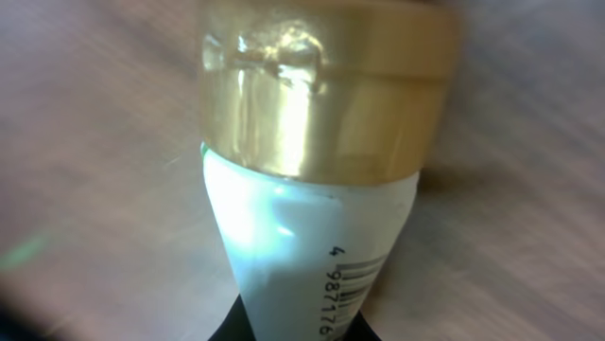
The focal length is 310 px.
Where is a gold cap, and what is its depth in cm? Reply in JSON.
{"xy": [326, 71], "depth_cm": 8.7}
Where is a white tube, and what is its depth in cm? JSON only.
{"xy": [319, 269], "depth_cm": 7.5}
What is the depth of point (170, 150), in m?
0.131
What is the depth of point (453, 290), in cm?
11.4
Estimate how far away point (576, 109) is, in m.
0.076
